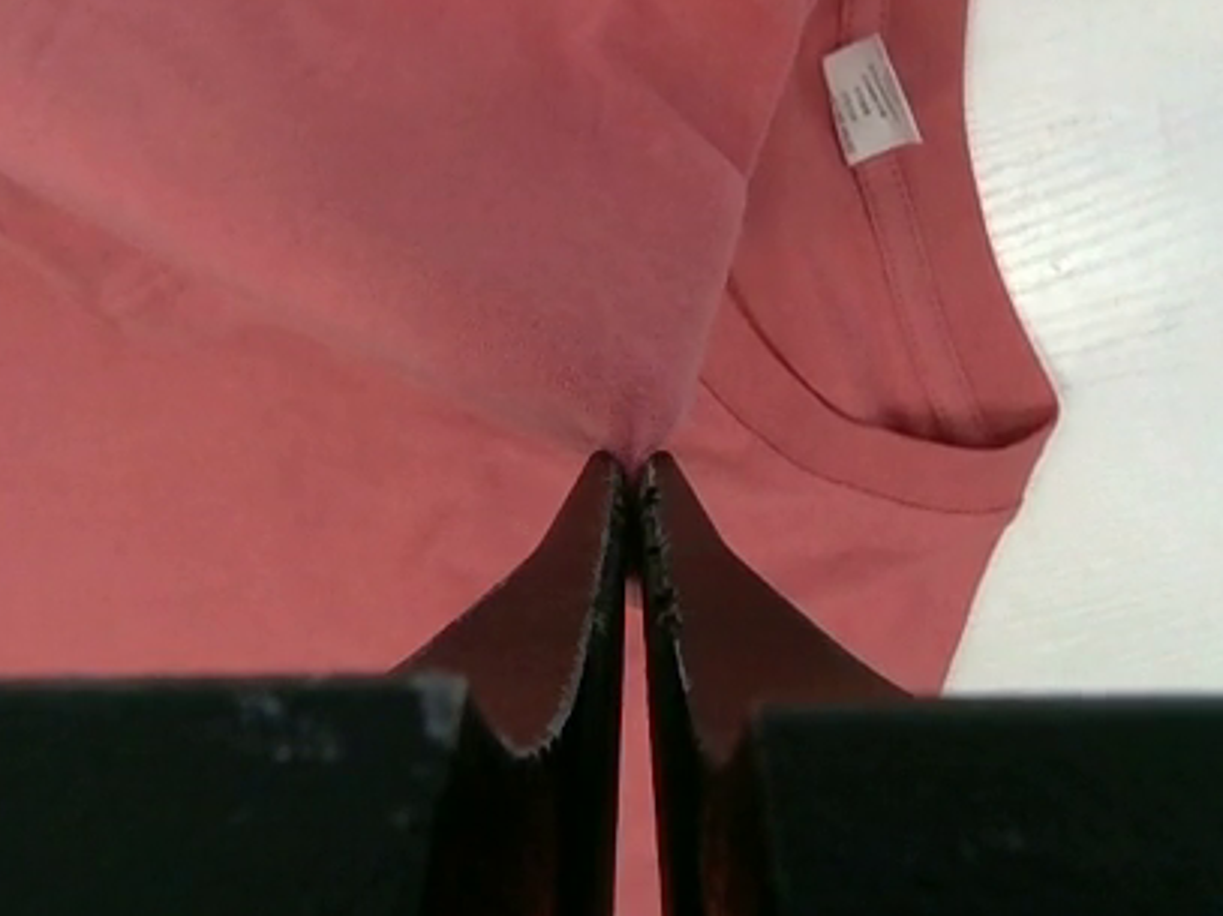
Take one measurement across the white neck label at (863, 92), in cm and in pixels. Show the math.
True size ≈ 2.5 cm
Opposite edges: (847, 46), (885, 154)
Size in the image = sqrt((885 - 847)^2 + (154 - 46)^2) = 114 px
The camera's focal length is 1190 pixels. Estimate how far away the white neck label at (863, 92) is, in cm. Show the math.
Distance from the camera = focal length * true size / size in the image = 1190 * 2.5 / 114 = 26.1 cm
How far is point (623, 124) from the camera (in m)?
0.213
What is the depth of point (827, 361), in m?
0.291
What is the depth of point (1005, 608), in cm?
31.7
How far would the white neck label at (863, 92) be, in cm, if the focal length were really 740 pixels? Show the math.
Distance from the camera = focal length * true size / size in the image = 740 * 2.5 / 114 = 16.2 cm
